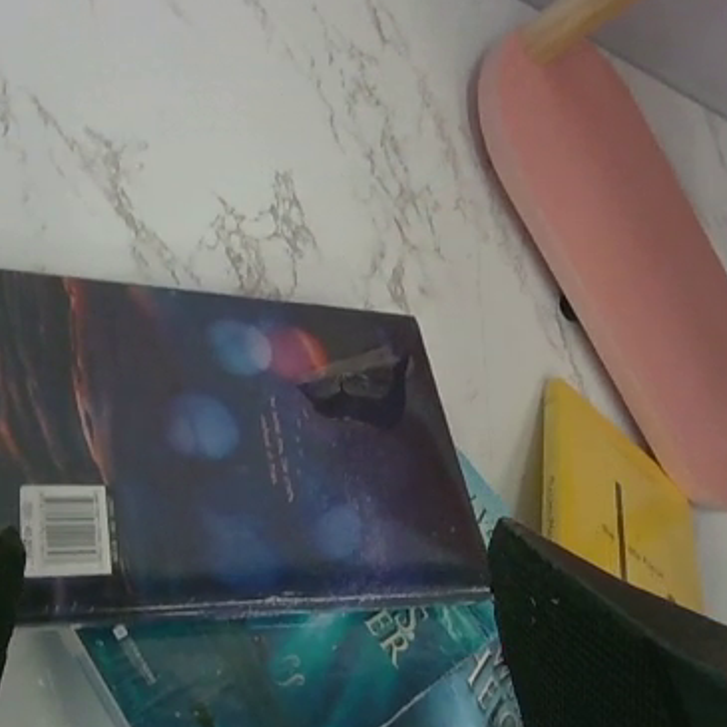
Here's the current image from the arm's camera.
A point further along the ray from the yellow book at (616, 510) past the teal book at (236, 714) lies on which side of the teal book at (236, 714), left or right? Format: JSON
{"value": "left"}

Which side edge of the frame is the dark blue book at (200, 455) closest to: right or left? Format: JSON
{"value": "left"}

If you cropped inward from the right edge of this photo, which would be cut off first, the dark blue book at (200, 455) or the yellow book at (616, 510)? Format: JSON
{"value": "the yellow book"}

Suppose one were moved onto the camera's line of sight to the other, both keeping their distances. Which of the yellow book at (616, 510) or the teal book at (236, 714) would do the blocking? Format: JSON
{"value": "the teal book"}

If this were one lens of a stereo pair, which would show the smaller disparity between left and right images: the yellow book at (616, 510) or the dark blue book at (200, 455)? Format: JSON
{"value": "the yellow book"}

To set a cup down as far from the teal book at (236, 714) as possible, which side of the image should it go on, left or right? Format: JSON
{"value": "right"}

